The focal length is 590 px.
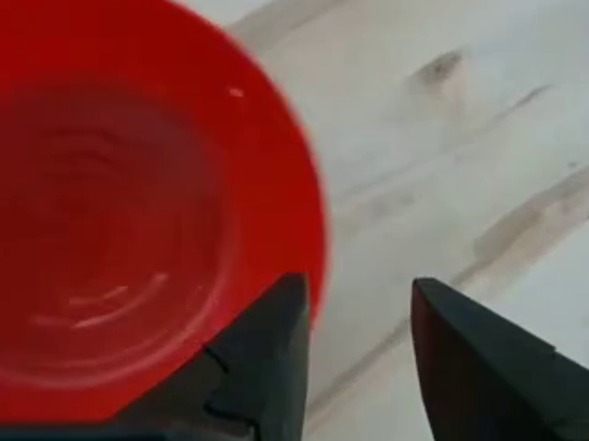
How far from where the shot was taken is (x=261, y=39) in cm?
18.7

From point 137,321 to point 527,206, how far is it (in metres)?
0.147

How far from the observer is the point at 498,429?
0.229 feet

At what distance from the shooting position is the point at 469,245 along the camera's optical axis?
21.6 centimetres

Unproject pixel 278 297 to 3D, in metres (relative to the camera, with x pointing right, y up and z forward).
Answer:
(-0.003, -0.012, 0.095)

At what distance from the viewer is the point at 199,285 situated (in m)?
0.182

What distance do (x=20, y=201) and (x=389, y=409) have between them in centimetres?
14.1

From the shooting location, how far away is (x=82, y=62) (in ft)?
0.504

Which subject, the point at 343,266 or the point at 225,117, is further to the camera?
the point at 343,266

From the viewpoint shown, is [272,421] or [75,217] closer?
[272,421]

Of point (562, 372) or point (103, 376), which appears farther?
point (103, 376)

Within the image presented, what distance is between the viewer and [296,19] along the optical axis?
191 millimetres

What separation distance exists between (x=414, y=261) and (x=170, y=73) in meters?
0.108

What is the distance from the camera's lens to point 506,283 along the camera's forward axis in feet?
0.732

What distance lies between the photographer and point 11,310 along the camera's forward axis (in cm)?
16.7

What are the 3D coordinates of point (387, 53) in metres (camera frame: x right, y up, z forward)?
(0.032, 0.057, 0.199)

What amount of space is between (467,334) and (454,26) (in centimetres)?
15.4

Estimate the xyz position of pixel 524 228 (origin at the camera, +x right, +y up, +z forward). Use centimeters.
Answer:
(8.8, -0.3, 22.3)

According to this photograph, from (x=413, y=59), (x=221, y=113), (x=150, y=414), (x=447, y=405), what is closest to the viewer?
(x=150, y=414)

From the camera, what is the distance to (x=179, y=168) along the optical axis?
17.7cm

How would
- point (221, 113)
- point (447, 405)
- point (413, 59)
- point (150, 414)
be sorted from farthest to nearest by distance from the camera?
point (413, 59) > point (221, 113) > point (447, 405) > point (150, 414)

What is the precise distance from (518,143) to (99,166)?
0.148 meters

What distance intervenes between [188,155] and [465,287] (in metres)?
0.112
